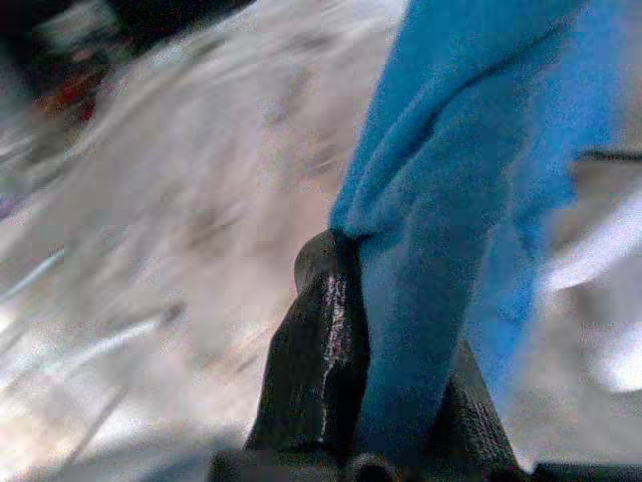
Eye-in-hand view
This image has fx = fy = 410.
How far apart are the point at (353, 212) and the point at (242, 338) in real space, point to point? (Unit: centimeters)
around 82.2 centimeters

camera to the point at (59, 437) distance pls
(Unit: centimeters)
around 87.6 centimeters

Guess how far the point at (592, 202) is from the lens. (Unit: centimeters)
around 78.3 centimeters

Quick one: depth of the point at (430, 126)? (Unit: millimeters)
around 65 millimeters

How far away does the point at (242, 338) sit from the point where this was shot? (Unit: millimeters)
around 852 millimeters

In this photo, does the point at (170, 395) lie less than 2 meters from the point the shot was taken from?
yes

